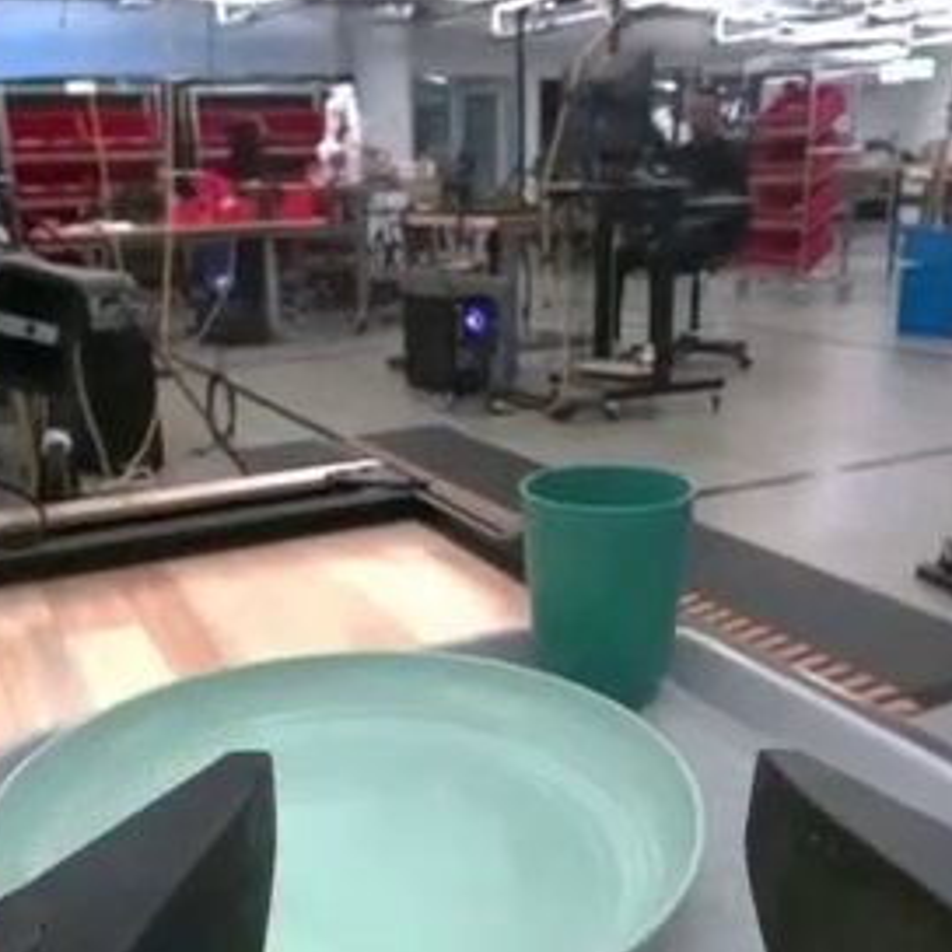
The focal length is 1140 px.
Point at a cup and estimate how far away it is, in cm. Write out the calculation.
Location: (607, 575)
Edges: (526, 578), (680, 590)
Size in pixels = √((680 - 526)² + (590 - 578)²) = 154 px
Actual size ≈ 6.9 cm
Depth = focal length × actual size / size in pixels = 1140 × 6.9 / 154 = 51.1 cm
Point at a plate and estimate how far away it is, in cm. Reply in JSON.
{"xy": [397, 831], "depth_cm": 44.4}
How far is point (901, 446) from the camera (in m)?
4.529
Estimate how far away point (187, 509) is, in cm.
86.0
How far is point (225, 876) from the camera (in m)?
0.091
